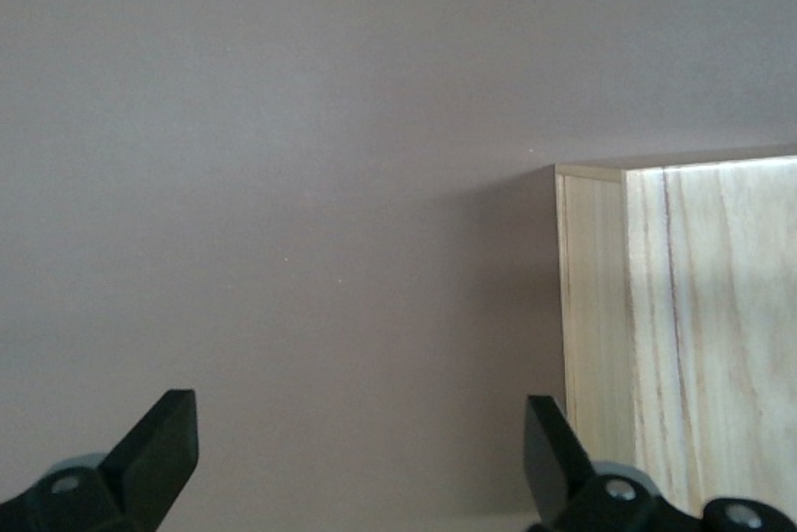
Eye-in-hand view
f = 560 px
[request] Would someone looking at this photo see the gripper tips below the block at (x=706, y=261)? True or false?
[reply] true
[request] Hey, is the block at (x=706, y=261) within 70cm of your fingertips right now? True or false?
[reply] true
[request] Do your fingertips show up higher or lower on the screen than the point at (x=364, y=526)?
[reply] higher
